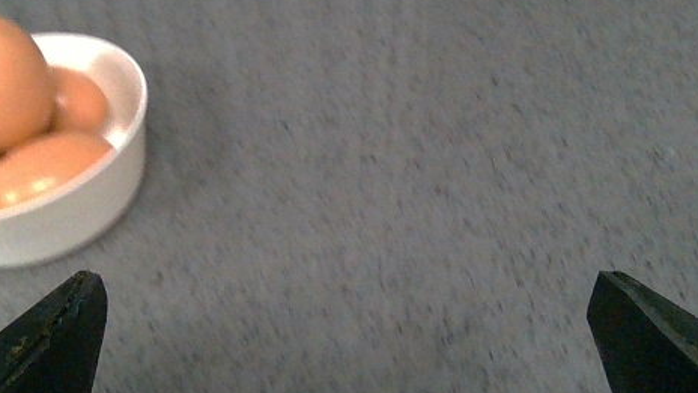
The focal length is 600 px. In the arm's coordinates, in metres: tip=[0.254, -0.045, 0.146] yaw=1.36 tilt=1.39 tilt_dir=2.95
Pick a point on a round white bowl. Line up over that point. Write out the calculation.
Round white bowl: at (30, 222)
Spot straight below the gripper: below the picture
Gap right in the picture ≈ -0.106 m
Gap up in the picture ≈ 0.086 m
Picture right, in the arm's axes = (cos(yaw), sin(yaw)) = (cos(1.36), sin(1.36)) = (0.209, 0.978)
Picture up, in the arm's axes = (-sin(yaw), cos(yaw)) = (-0.978, 0.209)
Move = gap right · picture right + gap up · picture up = -0.106 · (0.209, 0.978) + 0.086 · (-0.978, 0.209) = (-0.106, -0.086) m
New position = tip + move = (0.254, -0.045) + (-0.106, -0.086) = (0.148, -0.131) m
Length of the move = √((-0.106)² + (-0.086)²) = 0.136 m
Lined up before moving (within 0.02 m)? 0.136 ≥ 0.02, so no
